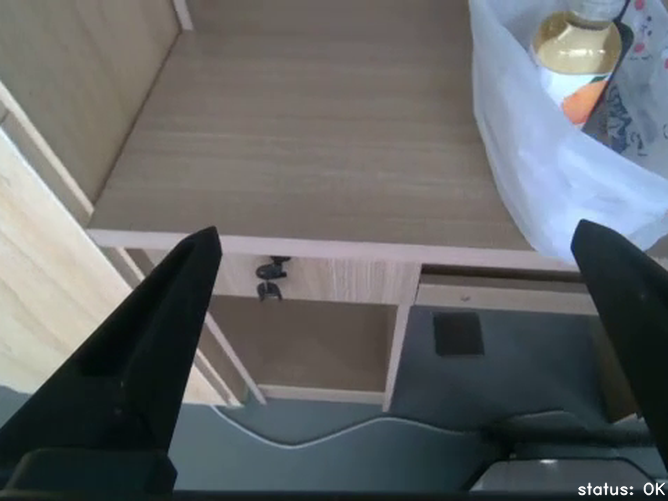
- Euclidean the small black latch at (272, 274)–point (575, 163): 27.9 centimetres
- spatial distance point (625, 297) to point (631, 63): 45.3 centimetres
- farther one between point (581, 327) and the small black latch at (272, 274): Point (581, 327)
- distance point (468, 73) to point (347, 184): 22.7 centimetres
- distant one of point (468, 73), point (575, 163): Point (468, 73)
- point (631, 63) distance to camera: 44.9 centimetres
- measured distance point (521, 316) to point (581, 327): 14.1 centimetres
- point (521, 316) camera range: 111.5 centimetres
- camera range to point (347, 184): 45.0 centimetres
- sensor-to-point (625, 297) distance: 10.5 centimetres
